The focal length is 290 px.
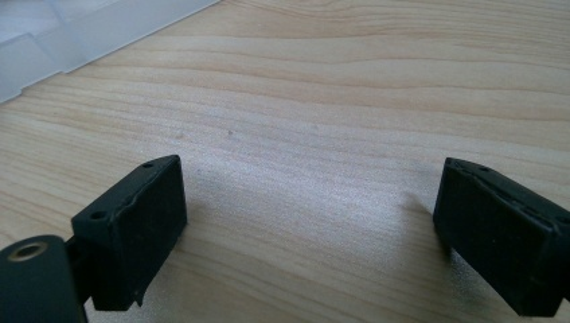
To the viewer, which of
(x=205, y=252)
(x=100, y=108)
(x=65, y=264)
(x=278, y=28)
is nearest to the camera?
(x=65, y=264)

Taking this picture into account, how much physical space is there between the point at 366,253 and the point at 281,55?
0.092 meters

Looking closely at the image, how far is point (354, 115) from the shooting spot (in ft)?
0.393

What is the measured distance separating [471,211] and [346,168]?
44 millimetres

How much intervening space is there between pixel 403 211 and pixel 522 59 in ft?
0.322

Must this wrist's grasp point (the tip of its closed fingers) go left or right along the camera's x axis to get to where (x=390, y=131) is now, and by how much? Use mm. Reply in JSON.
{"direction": "right", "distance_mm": 33}

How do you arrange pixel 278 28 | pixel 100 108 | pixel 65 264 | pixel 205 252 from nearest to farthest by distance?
pixel 65 264 → pixel 205 252 → pixel 100 108 → pixel 278 28

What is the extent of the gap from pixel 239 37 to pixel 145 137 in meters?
0.065

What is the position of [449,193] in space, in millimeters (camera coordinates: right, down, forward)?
(47, 9, 82)

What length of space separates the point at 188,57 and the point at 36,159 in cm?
7.3

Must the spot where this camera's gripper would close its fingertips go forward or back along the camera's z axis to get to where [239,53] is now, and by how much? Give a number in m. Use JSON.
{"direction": "forward", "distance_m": 0.022}

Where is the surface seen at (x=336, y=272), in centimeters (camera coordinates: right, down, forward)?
(1.7, 3.5, 9.3)

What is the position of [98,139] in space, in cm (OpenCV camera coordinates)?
(-7.3, -0.9, 11.5)

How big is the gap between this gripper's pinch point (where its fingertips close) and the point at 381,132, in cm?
3.5

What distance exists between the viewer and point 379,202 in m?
0.103

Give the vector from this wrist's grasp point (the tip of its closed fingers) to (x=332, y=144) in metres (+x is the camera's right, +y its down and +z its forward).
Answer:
(0.010, -0.013, 0.001)

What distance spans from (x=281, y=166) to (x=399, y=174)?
4.4 centimetres

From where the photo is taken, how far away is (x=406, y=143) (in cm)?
11.4

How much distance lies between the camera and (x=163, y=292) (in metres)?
0.090

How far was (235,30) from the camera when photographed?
0.142 metres

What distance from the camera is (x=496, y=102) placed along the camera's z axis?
0.122 m

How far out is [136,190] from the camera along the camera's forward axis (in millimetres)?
67

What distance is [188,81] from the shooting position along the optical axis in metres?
0.128

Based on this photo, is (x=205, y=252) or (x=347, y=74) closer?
(x=205, y=252)

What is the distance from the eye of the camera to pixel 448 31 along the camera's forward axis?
0.463 ft

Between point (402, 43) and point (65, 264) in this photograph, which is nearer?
point (65, 264)
